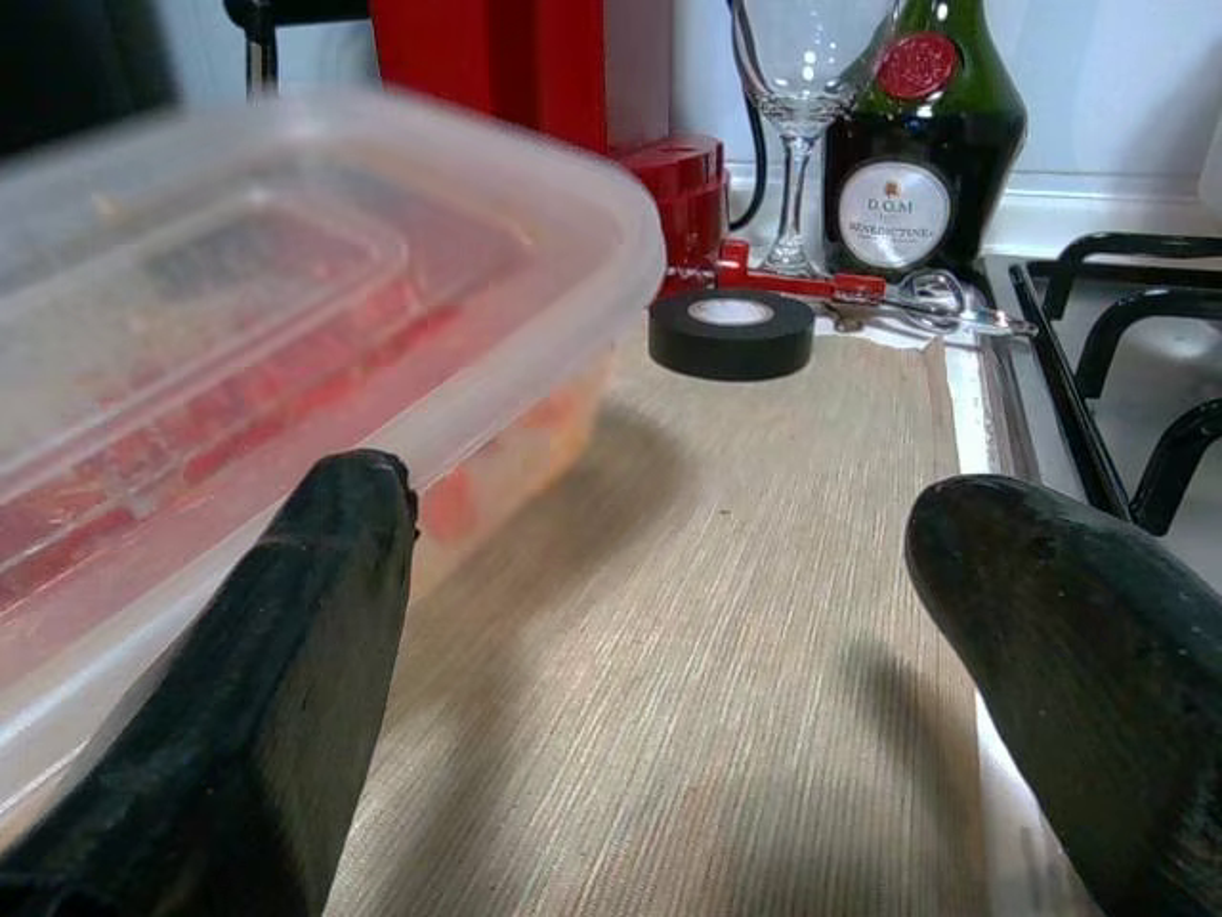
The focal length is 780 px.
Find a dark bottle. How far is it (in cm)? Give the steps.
Location: (923, 151)
Edge pixels: (828, 132), (1021, 143)
Span in pixels = √((1021 - 828)² + (143 - 132)²) = 193 px
True span ≈ 9.4 cm
Depth = focal length · true span / span in pixels = 780 · 9.4 / 193 = 38.0 cm
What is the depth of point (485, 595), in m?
0.182
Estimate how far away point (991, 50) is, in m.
0.376
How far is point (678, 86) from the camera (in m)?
0.495
